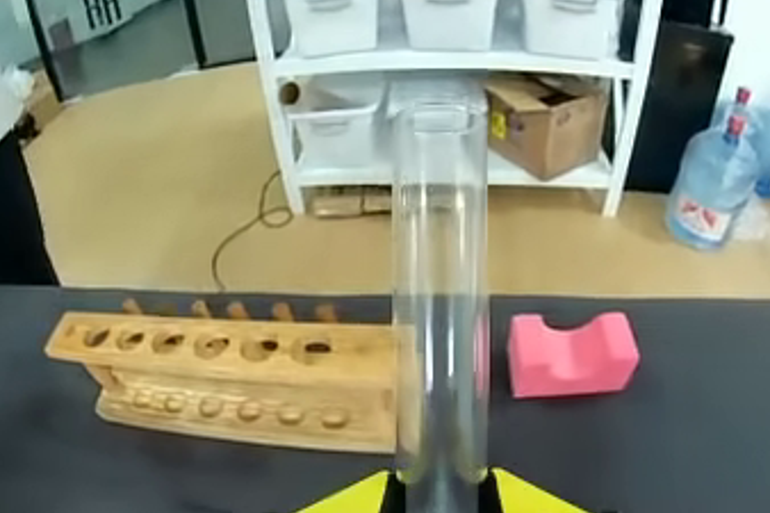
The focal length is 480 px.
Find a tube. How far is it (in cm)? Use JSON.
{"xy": [438, 220], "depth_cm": 10.7}
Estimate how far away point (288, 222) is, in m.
1.659
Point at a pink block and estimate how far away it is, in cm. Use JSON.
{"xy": [586, 361], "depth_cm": 30.9}
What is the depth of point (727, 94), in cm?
175.1
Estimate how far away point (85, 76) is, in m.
2.707
